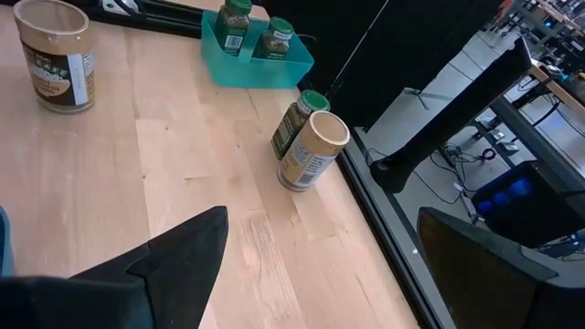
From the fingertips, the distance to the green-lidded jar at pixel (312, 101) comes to 12 in.
